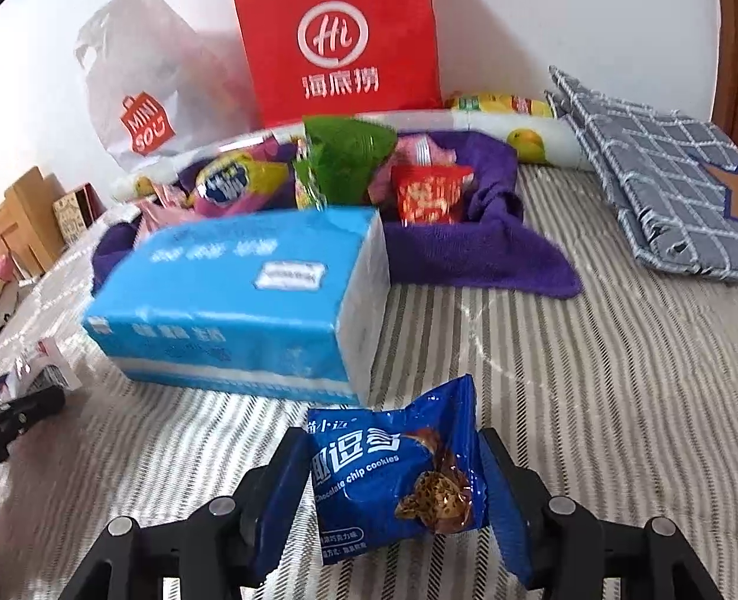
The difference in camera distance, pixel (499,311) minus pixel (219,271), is 0.042 metres.
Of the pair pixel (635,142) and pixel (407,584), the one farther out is pixel (635,142).
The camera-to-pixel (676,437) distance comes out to 0.115 metres.
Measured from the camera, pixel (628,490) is 0.105 metres away.
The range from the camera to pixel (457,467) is 0.098 metres.
